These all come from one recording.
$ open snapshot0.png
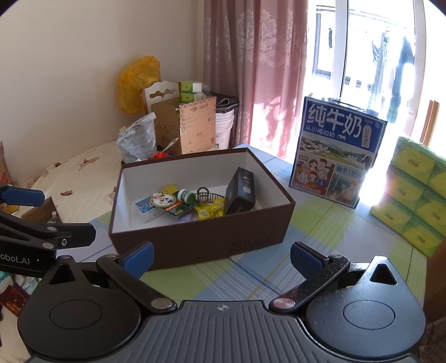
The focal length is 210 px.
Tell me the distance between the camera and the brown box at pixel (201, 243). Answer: About 36.6 centimeters from the camera.
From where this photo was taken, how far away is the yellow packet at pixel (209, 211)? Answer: About 50.0 centimeters.
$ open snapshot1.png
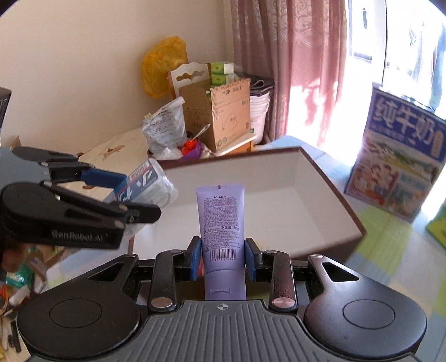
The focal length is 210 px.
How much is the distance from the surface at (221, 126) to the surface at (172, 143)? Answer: Approximately 31.3 centimeters.
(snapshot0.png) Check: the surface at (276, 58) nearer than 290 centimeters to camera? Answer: yes
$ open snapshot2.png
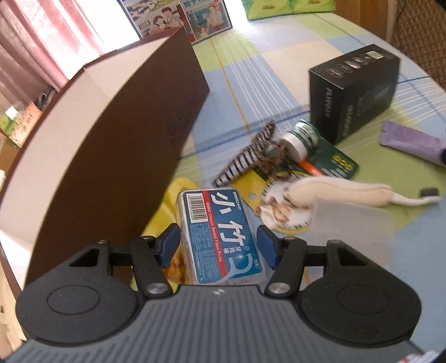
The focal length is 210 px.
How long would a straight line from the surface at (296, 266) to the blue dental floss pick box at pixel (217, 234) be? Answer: Roughly 7.5 centimeters in a straight line.
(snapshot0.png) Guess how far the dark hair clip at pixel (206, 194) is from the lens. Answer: It's 52.6 centimeters away.
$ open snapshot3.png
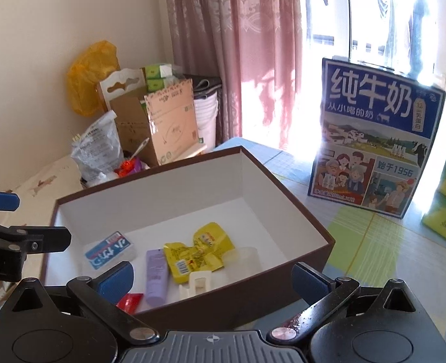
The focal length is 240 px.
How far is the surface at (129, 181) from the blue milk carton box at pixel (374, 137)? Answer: Best guess: 42.2 centimeters.
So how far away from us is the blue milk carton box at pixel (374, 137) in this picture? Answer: Looks like 35.5 centimeters.
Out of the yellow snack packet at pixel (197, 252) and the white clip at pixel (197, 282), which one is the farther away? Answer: I think the yellow snack packet.
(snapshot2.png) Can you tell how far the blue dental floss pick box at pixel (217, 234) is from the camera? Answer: Somewhere near 14.1 centimeters.
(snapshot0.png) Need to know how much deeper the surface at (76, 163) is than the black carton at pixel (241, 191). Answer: 86.7 centimeters more distance.
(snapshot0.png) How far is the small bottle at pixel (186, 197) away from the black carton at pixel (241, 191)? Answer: Straight line: 13.2 centimeters.
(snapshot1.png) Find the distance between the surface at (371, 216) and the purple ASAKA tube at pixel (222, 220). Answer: About 45.2 centimeters, straight-line.
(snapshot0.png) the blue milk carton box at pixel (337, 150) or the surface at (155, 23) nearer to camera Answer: Looks like the blue milk carton box at pixel (337, 150).
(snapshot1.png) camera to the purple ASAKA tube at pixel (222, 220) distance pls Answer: The depth is 13.6 centimeters.
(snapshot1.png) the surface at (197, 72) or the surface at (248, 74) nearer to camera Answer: Going with the surface at (197, 72).
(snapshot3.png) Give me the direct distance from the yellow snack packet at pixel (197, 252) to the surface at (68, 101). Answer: Roughly 154.7 centimeters in a straight line.
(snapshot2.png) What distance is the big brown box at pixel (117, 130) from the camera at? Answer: Roughly 15.9 centimeters from the viewpoint.
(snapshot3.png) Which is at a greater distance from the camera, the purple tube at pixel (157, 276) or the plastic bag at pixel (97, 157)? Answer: The plastic bag is further away.
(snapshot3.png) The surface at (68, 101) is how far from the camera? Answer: About 133.5 centimeters.
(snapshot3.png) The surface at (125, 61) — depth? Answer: Depth: 157.0 centimeters.
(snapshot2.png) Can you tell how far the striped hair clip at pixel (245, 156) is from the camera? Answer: Somewhere near 20.1 centimeters.
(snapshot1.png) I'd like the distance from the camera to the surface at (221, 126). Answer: Roughly 121.3 centimeters from the viewpoint.
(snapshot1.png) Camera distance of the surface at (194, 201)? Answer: I'd say 47.5 centimeters.
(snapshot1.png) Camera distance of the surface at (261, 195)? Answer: It's about 48.5 centimeters away.
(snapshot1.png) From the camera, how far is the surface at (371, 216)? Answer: 40.9 centimeters from the camera.
